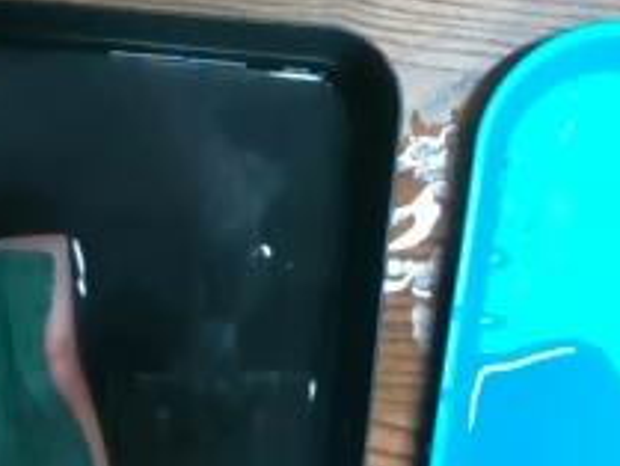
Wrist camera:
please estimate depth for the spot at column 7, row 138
32.7 cm
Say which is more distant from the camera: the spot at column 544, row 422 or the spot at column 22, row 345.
the spot at column 544, row 422
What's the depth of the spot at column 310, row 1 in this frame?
34.1 cm
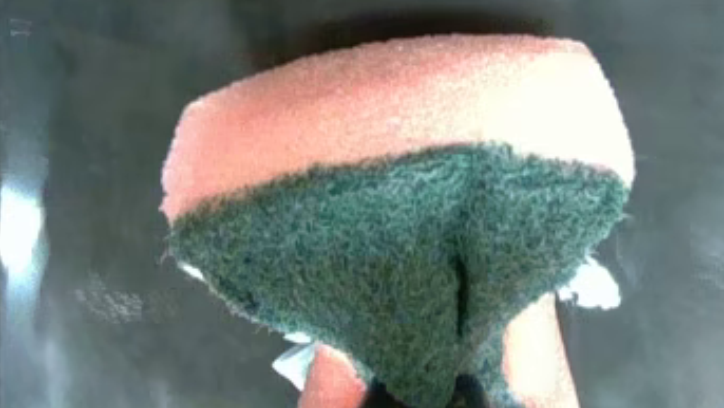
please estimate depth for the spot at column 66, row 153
11.8 cm
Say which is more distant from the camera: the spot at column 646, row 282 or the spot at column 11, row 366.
the spot at column 11, row 366
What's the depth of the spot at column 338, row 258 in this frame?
9.0 cm
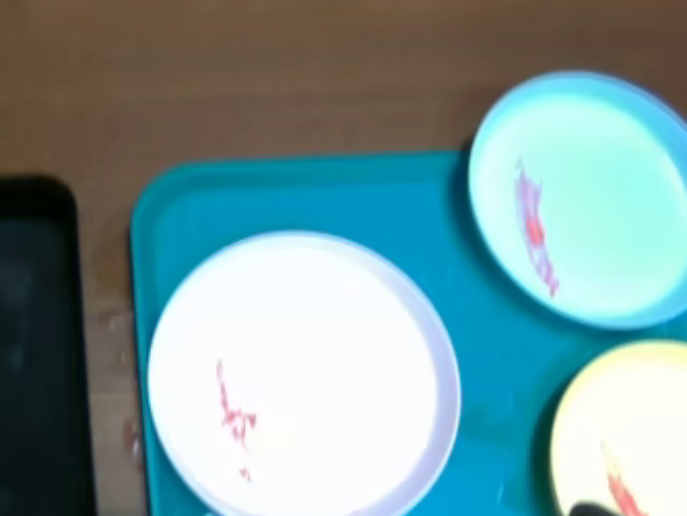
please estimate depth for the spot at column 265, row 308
41.7 cm
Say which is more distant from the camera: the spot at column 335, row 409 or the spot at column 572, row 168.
the spot at column 572, row 168
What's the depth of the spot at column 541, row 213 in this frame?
49.8 cm
